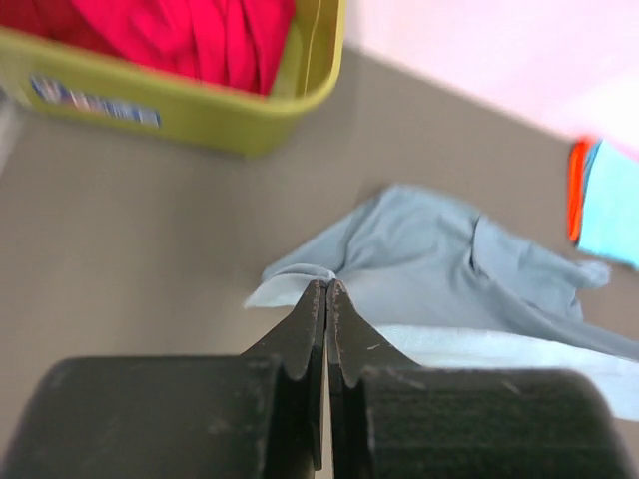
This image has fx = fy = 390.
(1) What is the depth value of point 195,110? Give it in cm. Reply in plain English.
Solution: Depth: 39.4cm.
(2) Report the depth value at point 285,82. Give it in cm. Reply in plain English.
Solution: Maybe 54.7cm.
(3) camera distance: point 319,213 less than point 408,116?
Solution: Yep
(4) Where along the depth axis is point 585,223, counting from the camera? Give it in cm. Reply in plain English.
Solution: It's 69.3cm away.
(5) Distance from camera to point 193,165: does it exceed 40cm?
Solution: Yep
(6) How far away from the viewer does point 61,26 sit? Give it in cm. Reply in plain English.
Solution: Depth: 43.2cm.
